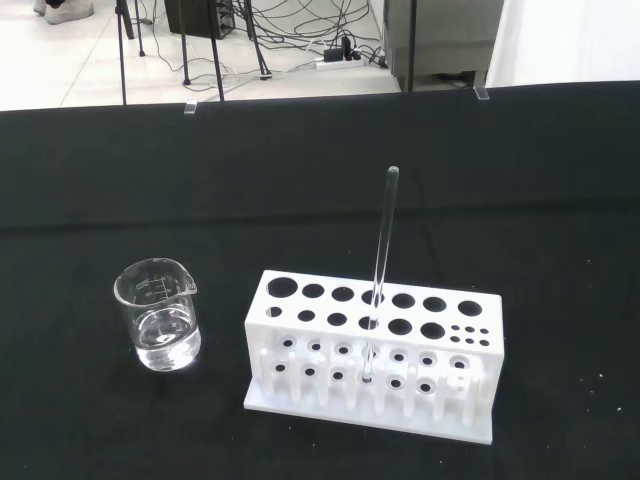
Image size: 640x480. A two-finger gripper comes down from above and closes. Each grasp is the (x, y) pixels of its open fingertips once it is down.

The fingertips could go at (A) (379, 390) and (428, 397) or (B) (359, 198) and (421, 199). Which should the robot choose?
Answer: B

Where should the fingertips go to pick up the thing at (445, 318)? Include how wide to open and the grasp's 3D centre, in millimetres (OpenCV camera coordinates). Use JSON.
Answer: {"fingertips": [[375, 212], [379, 190]], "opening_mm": 28, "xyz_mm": [42, -30, 464]}

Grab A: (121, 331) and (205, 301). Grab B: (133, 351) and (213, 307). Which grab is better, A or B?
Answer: A

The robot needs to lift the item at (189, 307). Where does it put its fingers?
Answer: [[111, 316], [204, 288]]

